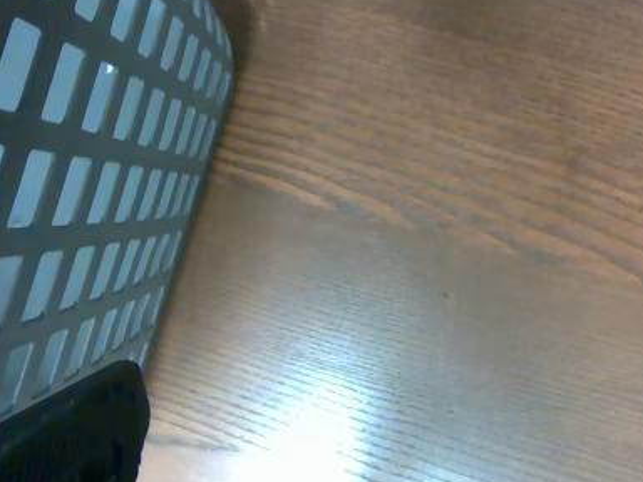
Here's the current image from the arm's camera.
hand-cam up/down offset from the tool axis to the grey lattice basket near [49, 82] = up 3 cm
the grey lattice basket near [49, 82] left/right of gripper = left
